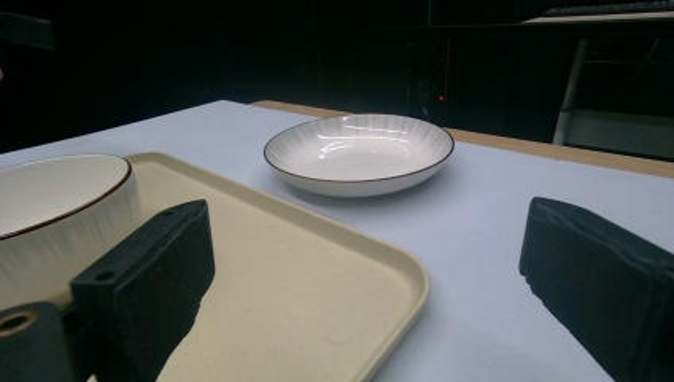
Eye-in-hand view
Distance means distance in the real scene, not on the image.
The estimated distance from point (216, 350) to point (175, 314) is 115 mm.
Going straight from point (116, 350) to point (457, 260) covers 200 mm.
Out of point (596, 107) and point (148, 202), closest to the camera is point (148, 202).
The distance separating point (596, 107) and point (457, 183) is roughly 1509 mm.
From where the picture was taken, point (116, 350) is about 55 mm away.
